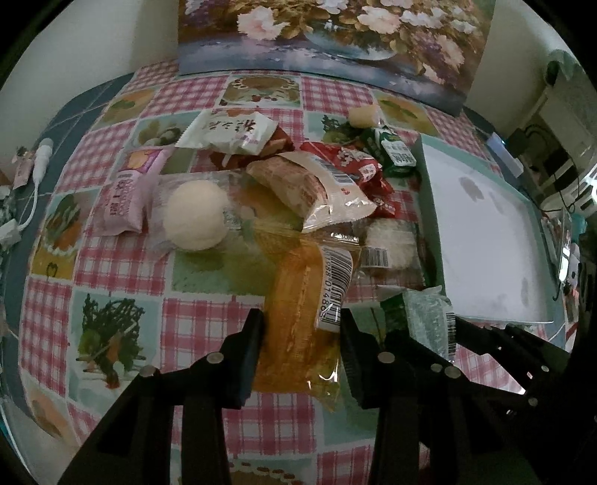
<question>Between the orange bread pack at x=304, y=317 and the bench at x=123, y=261, what's closest to the camera?
Options: the orange bread pack | the bench</question>
<answer>the orange bread pack</answer>
<question>Where along the depth axis is the spot at x=460, y=148, counting from the camera?
Options: 30 centimeters | 44 centimeters</question>
<answer>30 centimeters</answer>
<question>Could you estimate how far the spot at x=180, y=303 is from the camera?
Options: 16 centimeters | 74 centimeters | 35 centimeters</question>
<answer>16 centimeters</answer>
<question>Please tell me the depth of the spot at x=282, y=424 as seen from the camera.
Options: 57 centimeters | 28 centimeters | 115 centimeters | 14 centimeters</question>
<answer>14 centimeters</answer>
<question>between the spot at x=241, y=63 and the spot at x=218, y=342 which is further from camera
Options: the spot at x=241, y=63 | the spot at x=218, y=342</question>
<answer>the spot at x=241, y=63</answer>
